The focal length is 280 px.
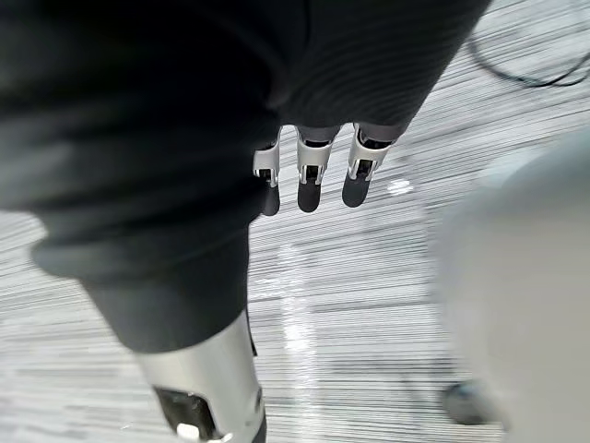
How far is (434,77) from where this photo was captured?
76 millimetres

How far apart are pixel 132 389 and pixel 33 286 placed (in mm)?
507

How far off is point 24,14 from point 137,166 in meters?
0.021

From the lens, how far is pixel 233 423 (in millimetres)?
69

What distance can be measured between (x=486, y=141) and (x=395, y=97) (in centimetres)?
50.4

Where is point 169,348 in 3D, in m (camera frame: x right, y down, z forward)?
(-0.025, 0.024, 0.058)

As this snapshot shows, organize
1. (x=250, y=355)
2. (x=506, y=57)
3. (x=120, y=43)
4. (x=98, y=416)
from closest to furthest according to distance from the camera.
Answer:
(x=120, y=43) → (x=250, y=355) → (x=506, y=57) → (x=98, y=416)

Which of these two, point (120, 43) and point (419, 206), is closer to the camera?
point (120, 43)

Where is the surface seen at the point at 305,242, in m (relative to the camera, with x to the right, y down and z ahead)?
(0.034, 0.019, 0.567)

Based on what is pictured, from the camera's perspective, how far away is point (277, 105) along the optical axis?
2.49 inches

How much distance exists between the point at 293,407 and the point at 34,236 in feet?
3.140

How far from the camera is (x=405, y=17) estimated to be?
5.2 centimetres

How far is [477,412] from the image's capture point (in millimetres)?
444

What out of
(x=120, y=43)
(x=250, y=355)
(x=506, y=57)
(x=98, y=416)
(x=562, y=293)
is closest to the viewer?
(x=120, y=43)

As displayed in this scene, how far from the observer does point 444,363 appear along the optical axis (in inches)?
18.34

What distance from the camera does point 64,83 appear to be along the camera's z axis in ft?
0.119

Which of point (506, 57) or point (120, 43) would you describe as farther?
point (506, 57)

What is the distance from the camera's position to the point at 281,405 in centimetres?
56.2

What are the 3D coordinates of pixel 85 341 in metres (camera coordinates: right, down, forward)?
(-0.564, 0.302, 0.768)

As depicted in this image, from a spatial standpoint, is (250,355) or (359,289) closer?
(250,355)

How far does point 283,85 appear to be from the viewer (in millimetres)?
59

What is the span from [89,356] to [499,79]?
111.6 cm

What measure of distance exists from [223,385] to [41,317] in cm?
110.1
